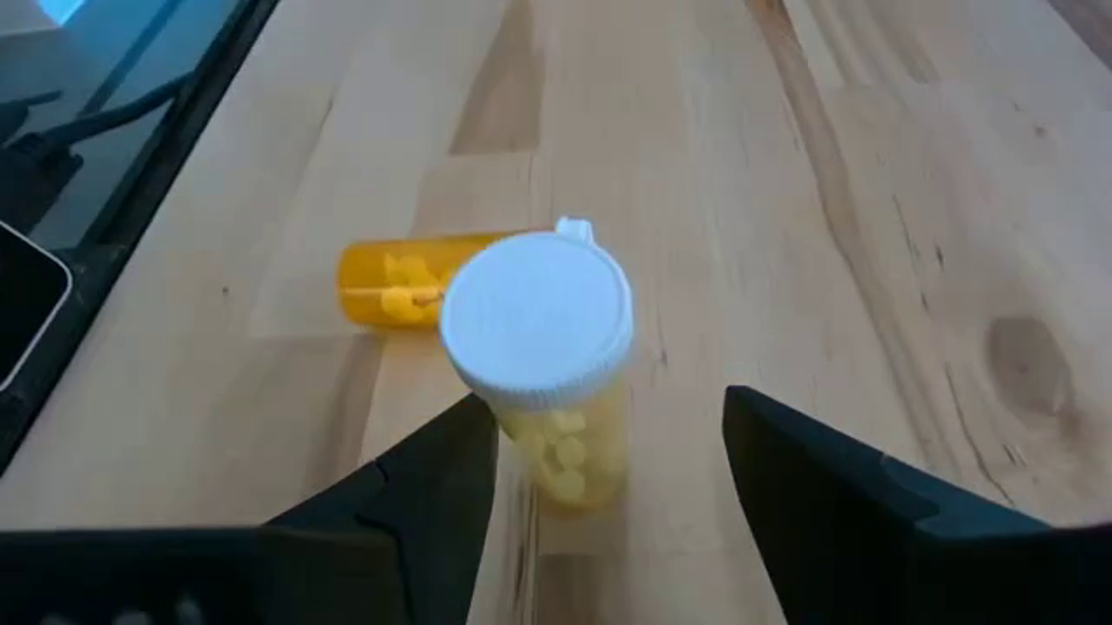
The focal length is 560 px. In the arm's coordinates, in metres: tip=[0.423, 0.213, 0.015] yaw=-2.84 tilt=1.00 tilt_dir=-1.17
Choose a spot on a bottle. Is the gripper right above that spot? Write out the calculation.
Bottle: at (539, 301)
Where the gripper would land: (622, 407)
Offset right in the picture ≈ -0.008 m
Offset up in the picture ≈ -0.005 m, after correcting for the viewing angle (in raw pixels, the point is above the landing spot)
Picture right, in the arm's axes = (cos(yaw), sin(yaw)) = (cos(-2.84), sin(-2.84)) = (-0.955, -0.297)
Picture up, in the arm's axes = (-sin(yaw), cos(yaw)) = (0.297, -0.955)
Move = offset right · picture right + offset up · picture up = -0.008 · (-0.955, -0.297) + (-0.005) · (0.297, -0.955) = (0.006, 0.007) m
Target = tip + move = (0.423, 0.213) + (0.006, 0.007) = (0.429, 0.220) m
Length of the move = √(0.006² + 0.007²) = 0.009 m
Lined up (within 0.02 m)? 0.009 < 0.02, so yes
